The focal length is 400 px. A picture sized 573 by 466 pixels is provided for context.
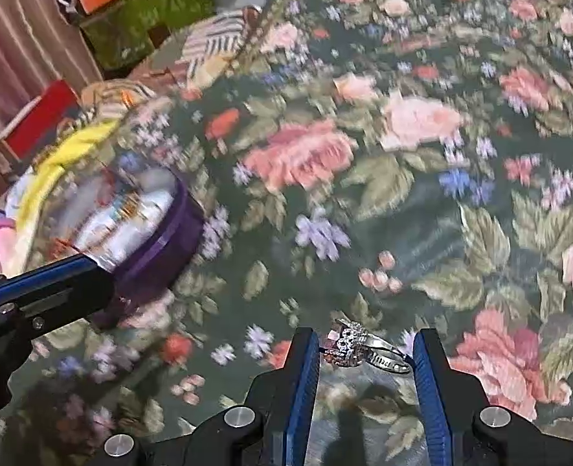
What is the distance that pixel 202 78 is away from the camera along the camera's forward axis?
22.12 inches

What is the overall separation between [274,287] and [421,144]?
0.110m

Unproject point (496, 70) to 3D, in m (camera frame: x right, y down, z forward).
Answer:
(0.172, -0.141, 0.286)

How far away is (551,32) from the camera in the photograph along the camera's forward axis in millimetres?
389

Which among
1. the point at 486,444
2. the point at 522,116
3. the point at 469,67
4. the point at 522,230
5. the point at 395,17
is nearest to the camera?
the point at 486,444

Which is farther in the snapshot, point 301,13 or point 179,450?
point 301,13

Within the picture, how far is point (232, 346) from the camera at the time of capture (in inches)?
7.47

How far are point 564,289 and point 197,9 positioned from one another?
69.74 inches

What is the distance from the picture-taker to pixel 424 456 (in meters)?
0.130

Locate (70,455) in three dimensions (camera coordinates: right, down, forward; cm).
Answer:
(-12.0, 11.2, 16.5)

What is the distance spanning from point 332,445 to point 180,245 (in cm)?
13.1

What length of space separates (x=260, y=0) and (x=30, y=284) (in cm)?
171.4

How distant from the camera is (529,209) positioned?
0.155 m

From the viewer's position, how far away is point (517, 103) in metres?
0.236

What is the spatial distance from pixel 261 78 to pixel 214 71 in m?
0.297

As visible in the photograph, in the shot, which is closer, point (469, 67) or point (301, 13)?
point (469, 67)

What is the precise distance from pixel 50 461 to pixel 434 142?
0.277 meters

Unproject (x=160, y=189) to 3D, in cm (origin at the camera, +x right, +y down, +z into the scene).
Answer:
(-7.8, -2.6, 23.6)

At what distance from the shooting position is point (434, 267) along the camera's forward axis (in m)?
0.165

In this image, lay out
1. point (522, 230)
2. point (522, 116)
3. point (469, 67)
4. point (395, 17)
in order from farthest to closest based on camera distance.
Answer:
1. point (395, 17)
2. point (469, 67)
3. point (522, 116)
4. point (522, 230)

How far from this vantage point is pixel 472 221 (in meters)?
0.165

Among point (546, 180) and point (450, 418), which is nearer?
point (450, 418)

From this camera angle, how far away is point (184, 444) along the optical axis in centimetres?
7.5
